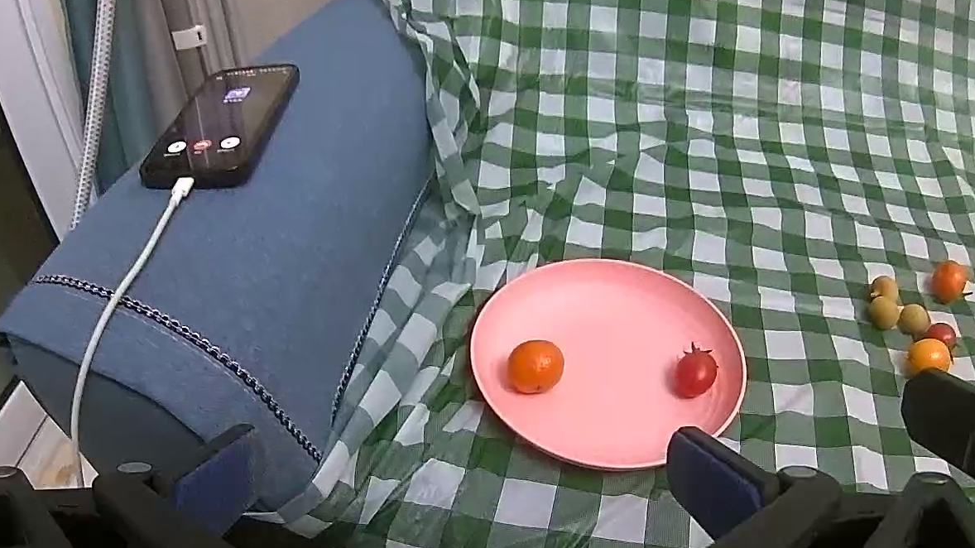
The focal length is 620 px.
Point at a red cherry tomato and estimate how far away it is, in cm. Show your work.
Position in the image: (696, 373)
Edges: (674, 394), (713, 355)
Apparent size = √((713 − 674)² + (394 − 355)²) = 55 px
True size ≈ 3.8 cm
Distance from the camera = focal length × true size / apparent size = 620 × 3.8 / 55 = 42.8 cm
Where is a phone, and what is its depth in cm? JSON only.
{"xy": [223, 127], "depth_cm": 37.9}
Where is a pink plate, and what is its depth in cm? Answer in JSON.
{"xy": [612, 310], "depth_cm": 47.8}
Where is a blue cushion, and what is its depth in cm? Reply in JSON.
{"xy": [256, 243], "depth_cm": 33.1}
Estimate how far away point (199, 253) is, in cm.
30.8
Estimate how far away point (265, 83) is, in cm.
43.2
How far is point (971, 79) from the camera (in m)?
0.604
